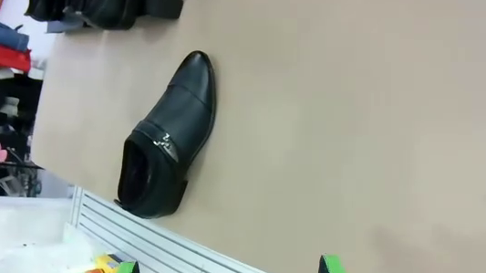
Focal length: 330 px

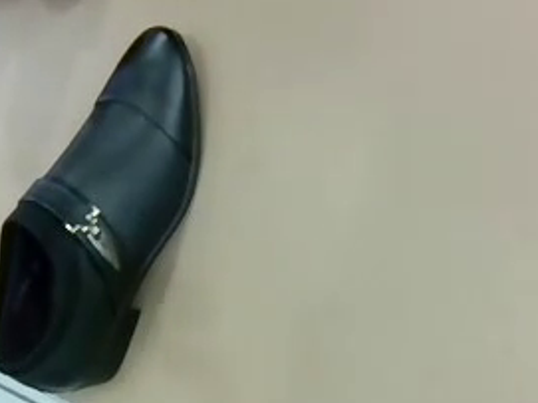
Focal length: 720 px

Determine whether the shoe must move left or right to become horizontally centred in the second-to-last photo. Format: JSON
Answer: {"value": "right"}
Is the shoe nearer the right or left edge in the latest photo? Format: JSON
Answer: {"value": "left"}
